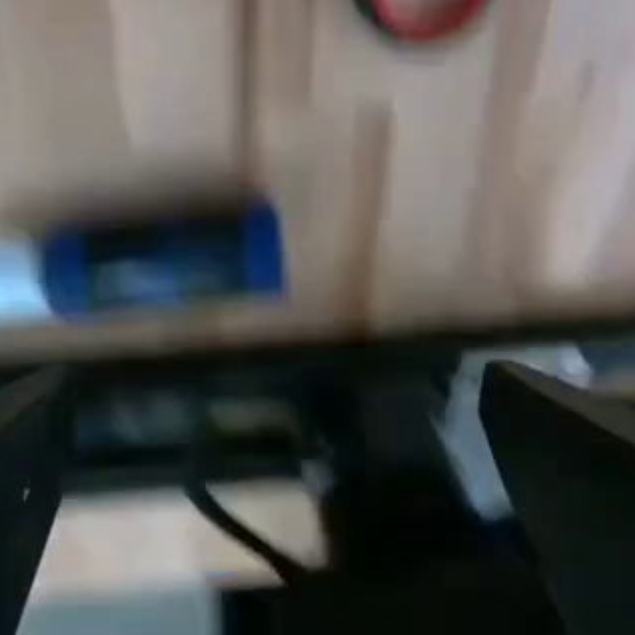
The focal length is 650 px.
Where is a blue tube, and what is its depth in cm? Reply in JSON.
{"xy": [134, 264], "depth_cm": 20.2}
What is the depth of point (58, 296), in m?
0.203
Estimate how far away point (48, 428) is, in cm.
9.3
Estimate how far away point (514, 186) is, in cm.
22.8
